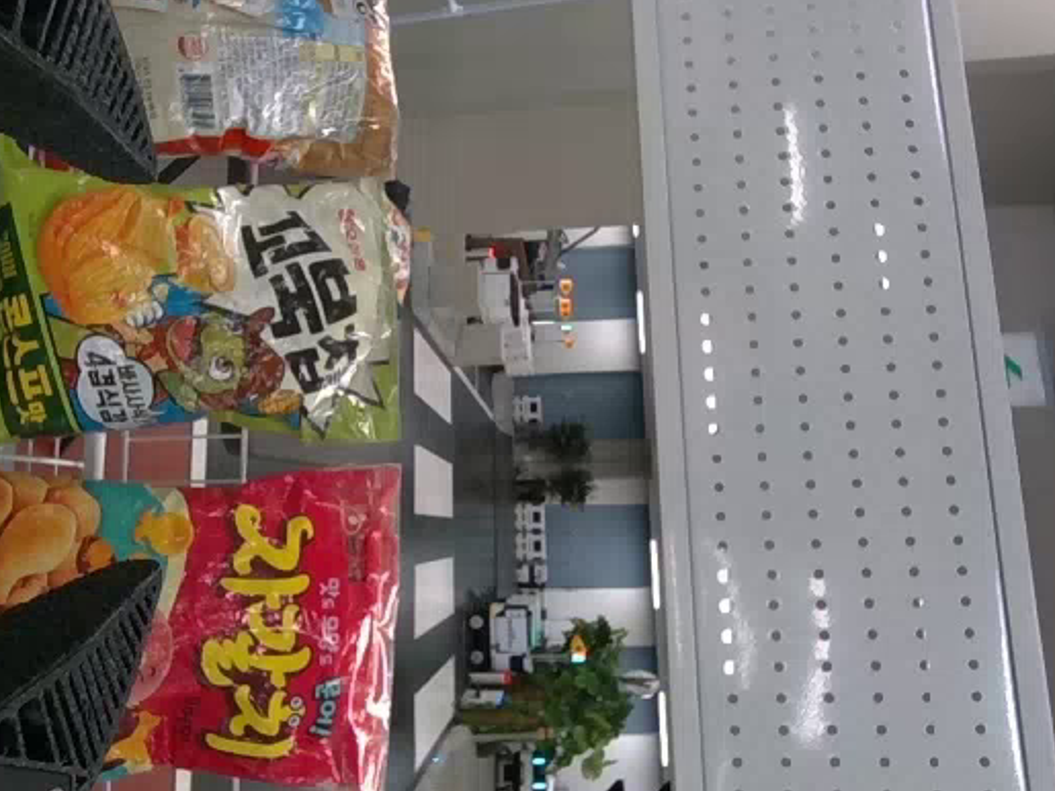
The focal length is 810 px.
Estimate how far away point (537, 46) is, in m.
1.783
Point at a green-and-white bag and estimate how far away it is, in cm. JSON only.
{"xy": [195, 312], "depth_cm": 42.8}
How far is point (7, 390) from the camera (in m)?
0.404
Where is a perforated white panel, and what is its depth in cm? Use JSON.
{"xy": [810, 376], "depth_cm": 45.2}
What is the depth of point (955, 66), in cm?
47.3
